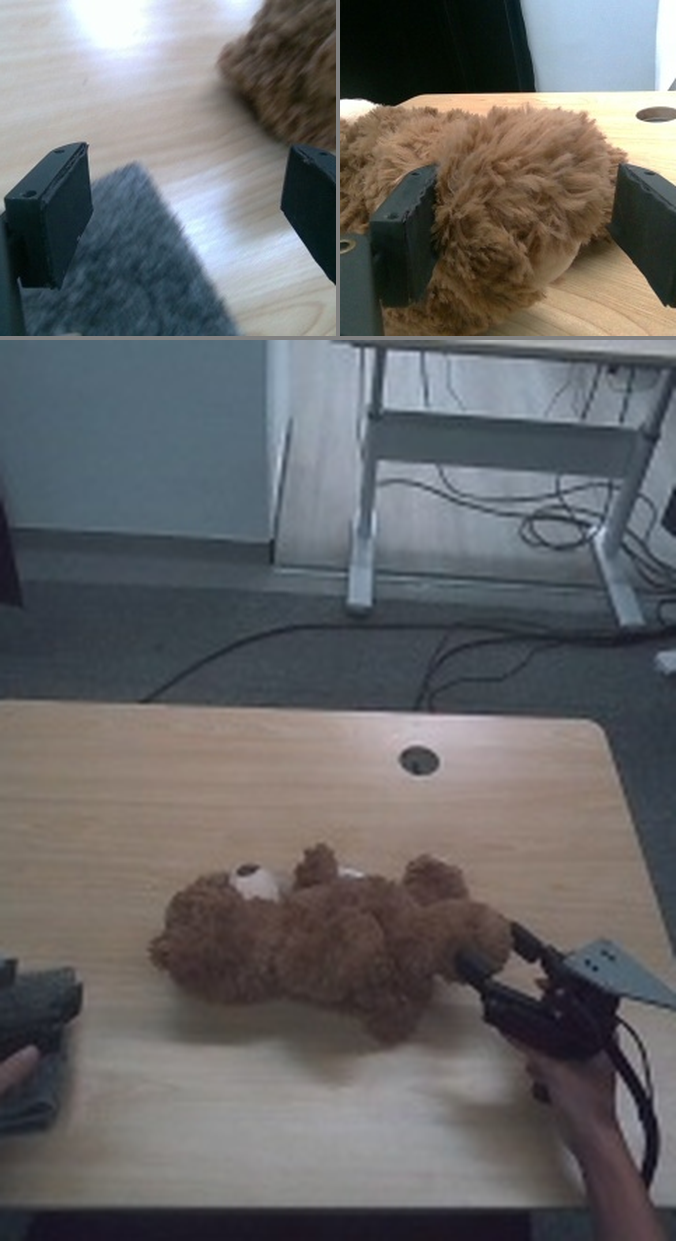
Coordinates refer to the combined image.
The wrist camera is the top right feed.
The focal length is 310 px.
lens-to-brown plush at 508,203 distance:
9.2 cm
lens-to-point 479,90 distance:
186.7 cm
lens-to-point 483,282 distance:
9.4 cm
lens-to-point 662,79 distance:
178.7 cm
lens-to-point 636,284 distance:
18.3 cm
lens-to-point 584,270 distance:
19.9 cm
